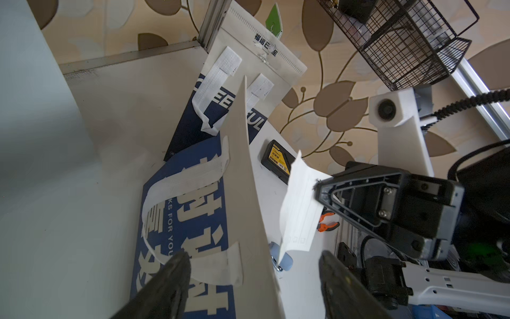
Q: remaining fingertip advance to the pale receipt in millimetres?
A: about 75 mm
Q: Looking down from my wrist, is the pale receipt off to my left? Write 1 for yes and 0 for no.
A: 0
